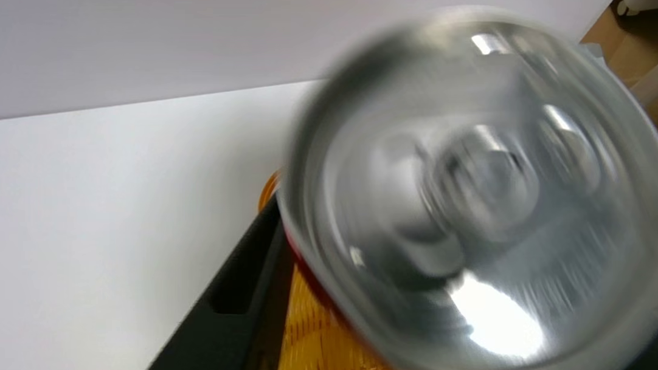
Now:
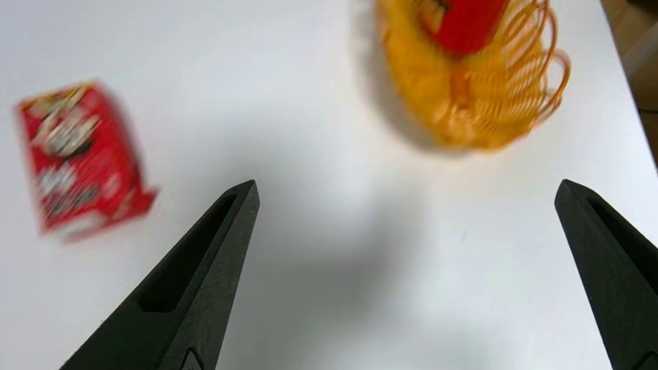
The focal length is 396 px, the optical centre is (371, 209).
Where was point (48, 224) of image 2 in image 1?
out of view
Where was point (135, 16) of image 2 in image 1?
out of view
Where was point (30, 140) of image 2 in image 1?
out of view
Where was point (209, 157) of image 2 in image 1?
out of view
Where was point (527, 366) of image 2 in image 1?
out of view
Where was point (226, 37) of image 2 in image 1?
[45, 308]
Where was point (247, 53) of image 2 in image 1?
[75, 335]
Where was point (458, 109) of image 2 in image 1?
out of view
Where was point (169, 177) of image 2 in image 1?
out of view
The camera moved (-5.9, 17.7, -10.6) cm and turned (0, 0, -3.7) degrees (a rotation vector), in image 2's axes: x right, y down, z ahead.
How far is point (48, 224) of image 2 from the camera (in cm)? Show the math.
In image 1: out of view, so can't triangulate
Estimated depth ≈ 22.8 cm
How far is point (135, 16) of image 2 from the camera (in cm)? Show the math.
In image 1: out of view, so can't triangulate
Estimated depth ≈ 31.2 cm
